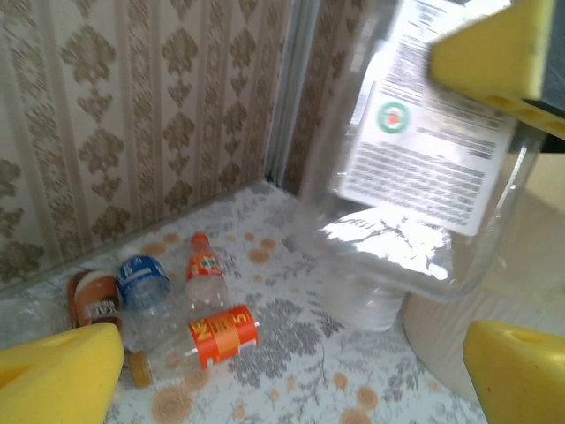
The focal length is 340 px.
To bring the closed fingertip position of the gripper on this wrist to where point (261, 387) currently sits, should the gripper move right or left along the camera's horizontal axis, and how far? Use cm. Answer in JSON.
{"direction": "left", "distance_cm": 3.2}

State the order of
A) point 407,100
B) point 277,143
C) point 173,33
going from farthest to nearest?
point 277,143 > point 173,33 > point 407,100

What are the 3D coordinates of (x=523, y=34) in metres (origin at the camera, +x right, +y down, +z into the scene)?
(0.078, -0.059, 0.112)

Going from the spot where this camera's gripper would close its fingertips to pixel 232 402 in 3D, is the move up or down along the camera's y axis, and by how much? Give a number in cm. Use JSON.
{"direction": "down", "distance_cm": 19.3}

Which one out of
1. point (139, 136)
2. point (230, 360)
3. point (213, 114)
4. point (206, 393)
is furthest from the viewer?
point (213, 114)

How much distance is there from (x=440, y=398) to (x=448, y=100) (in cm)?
46.3

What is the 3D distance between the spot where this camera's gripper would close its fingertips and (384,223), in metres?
0.07

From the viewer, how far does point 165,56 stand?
0.52m

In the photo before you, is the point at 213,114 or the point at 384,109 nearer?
the point at 384,109

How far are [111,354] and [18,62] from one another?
0.44 metres

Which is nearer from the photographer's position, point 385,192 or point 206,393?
point 385,192

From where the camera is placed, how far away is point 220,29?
57.6 cm

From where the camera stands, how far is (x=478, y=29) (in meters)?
0.12

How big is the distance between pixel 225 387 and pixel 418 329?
0.942 ft

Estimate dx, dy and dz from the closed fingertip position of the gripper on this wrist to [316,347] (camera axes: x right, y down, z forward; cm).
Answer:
(4.3, 15.9, 39.7)

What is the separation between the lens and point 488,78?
0.394 feet

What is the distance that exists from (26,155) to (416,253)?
48.9cm

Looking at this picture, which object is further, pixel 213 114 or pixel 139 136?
pixel 213 114

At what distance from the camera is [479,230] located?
144 millimetres

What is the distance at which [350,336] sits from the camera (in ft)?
1.70

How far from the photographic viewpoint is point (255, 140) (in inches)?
31.68

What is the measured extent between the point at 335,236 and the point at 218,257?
48.3 centimetres

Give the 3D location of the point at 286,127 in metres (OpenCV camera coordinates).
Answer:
(0.002, -0.204, 0.827)

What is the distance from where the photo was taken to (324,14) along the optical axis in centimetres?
68.1

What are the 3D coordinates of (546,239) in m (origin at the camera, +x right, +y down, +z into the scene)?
(0.239, 0.025, 0.313)

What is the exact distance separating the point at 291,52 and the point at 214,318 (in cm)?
57.0

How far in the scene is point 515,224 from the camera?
0.33 metres
